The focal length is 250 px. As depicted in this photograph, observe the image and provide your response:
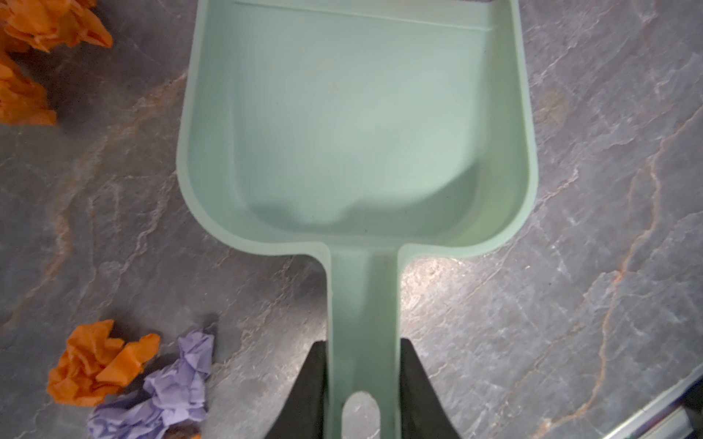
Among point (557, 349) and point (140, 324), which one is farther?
point (557, 349)

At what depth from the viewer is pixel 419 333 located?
0.465ft

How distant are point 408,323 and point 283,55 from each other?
148mm

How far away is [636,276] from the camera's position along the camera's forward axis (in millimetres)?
154

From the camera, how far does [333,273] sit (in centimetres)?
8.4

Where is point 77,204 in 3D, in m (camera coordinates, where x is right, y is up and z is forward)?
(-0.135, 0.005, 0.120)

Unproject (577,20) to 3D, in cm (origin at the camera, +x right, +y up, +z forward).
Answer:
(12.4, 10.2, 13.8)

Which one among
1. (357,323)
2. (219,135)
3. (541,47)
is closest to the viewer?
(357,323)

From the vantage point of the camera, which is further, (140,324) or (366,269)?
(140,324)

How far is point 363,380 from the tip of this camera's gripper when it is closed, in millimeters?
16

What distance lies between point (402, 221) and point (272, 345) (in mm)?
93

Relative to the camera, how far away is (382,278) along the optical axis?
0.085 meters

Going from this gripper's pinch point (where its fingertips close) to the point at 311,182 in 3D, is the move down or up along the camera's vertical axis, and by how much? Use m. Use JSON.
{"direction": "up", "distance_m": 0.066}

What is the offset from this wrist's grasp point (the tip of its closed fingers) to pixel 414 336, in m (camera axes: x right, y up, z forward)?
(0.034, -0.014, 0.048)

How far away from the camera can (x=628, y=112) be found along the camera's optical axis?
0.145m

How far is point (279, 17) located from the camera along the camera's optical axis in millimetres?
123

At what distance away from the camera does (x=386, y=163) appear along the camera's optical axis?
12.5 centimetres

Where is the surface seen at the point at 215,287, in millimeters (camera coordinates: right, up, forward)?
(-73, -35, 129)

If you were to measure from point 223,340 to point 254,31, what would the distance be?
14.8 centimetres

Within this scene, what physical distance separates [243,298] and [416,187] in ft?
0.346

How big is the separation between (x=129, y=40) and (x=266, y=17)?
0.213 ft

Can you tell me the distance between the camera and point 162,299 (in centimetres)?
12.7

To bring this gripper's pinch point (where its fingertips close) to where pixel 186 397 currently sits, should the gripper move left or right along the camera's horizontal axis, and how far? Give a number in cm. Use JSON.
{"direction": "left", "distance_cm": 7.6}

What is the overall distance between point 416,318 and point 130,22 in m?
0.200

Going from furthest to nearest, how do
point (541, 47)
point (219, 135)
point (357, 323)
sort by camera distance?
1. point (541, 47)
2. point (219, 135)
3. point (357, 323)

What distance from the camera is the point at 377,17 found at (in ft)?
0.416
